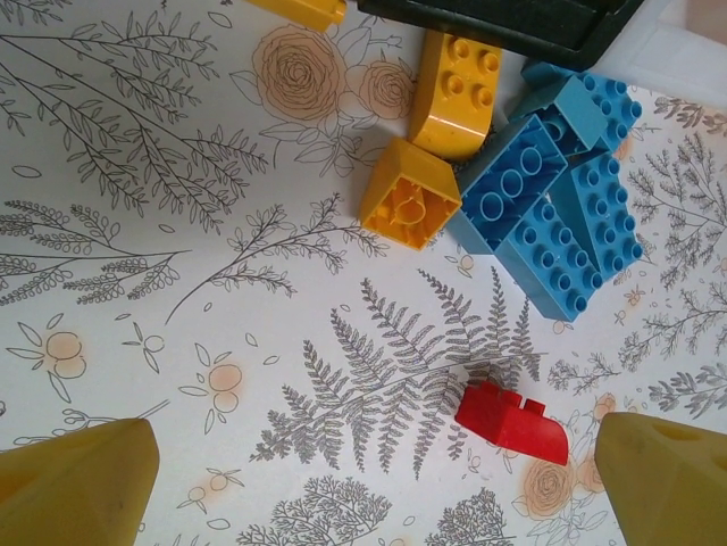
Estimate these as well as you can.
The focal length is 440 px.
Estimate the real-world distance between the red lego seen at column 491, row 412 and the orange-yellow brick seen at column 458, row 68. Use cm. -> roughly 15.6 cm
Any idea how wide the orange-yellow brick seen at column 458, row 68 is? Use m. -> roughly 0.035 m
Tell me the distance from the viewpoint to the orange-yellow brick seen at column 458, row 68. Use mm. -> roughly 194 mm
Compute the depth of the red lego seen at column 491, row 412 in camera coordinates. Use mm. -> roughly 206 mm
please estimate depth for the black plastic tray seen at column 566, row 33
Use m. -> roughly 0.194 m
